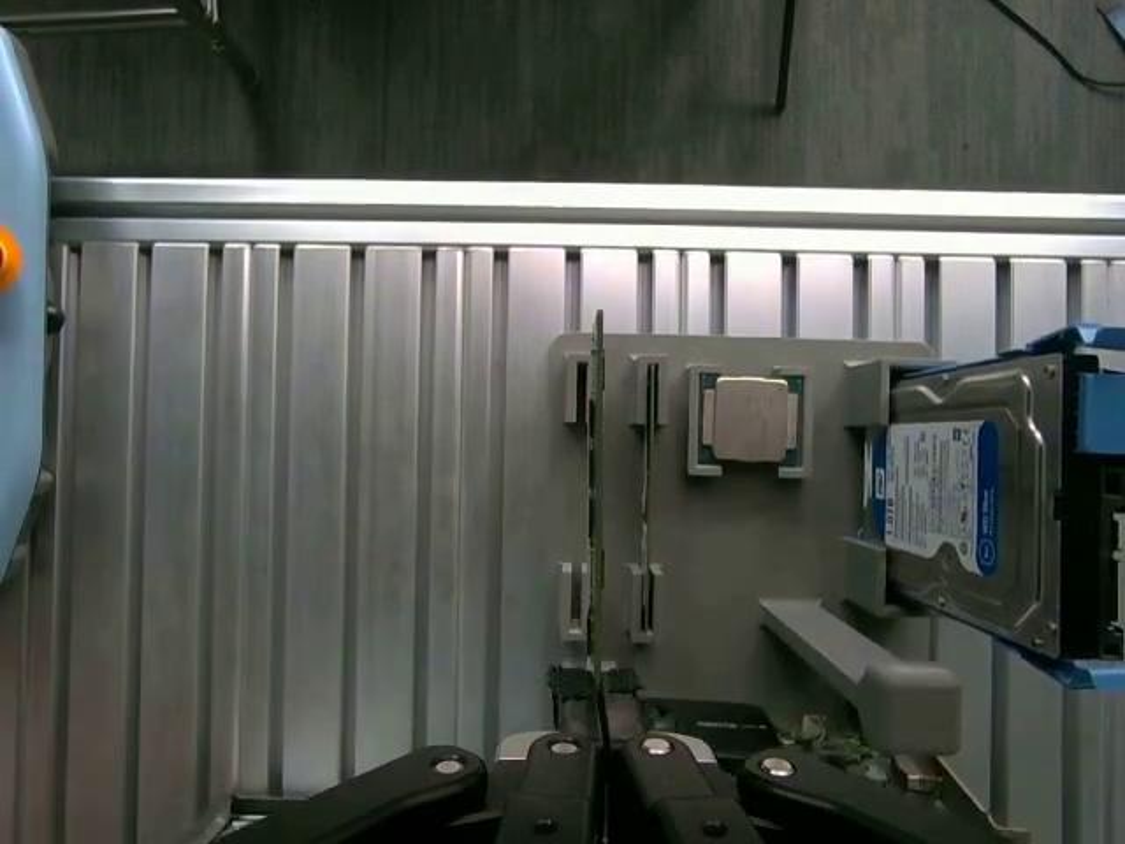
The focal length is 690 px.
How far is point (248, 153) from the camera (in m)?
1.212
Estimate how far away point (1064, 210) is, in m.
0.382
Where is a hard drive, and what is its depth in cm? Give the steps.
Position in the image: (997, 458)
Endpoints: (994, 359), (994, 635)
Size in the image = 635 - 359 = 276 px
True size: about 10.3 cm
Distance from the camera = focal length * true size / size in the image = 690 * 10.3 / 276 = 25.8 cm
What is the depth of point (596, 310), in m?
0.380
